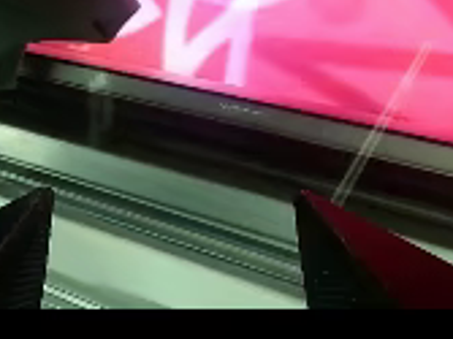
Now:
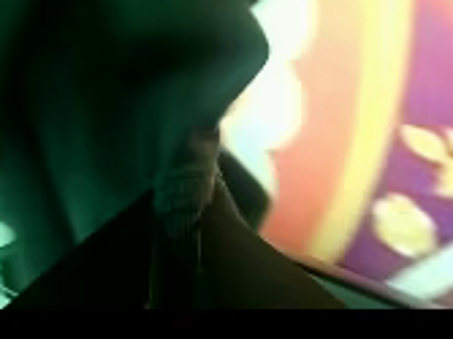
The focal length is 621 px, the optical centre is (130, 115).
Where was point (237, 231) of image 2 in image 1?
on the gripper
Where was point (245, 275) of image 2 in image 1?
on the gripper
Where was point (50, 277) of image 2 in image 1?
on the gripper
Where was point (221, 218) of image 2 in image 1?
on the gripper
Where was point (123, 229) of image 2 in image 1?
on the gripper
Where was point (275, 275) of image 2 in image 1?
on the gripper
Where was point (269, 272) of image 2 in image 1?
on the gripper
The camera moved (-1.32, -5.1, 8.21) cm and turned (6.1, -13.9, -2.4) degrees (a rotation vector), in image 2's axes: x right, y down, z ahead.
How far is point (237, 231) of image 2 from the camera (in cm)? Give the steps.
Match in image 1: it moves with the camera, so can't triangulate
Estimated depth ≈ 13.0 cm
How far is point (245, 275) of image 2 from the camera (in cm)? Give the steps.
Match in image 1: it moves with the camera, so can't triangulate
Estimated depth ≈ 11.1 cm
